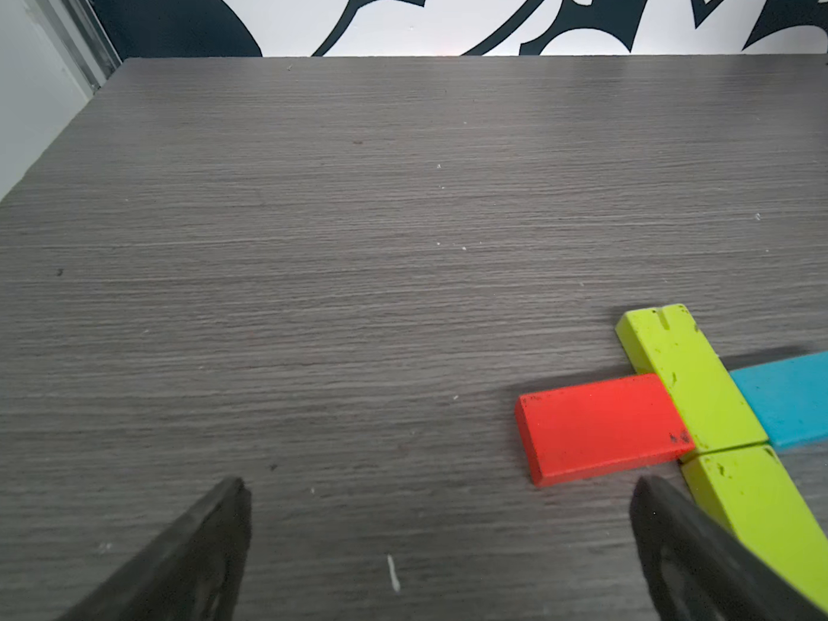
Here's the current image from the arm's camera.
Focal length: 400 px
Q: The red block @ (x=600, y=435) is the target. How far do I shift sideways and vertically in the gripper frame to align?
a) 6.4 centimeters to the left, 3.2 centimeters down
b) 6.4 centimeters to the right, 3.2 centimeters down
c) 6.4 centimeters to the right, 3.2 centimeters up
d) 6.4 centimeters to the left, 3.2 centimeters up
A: b
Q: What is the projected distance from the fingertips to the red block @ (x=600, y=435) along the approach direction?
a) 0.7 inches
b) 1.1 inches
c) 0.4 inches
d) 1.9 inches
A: d
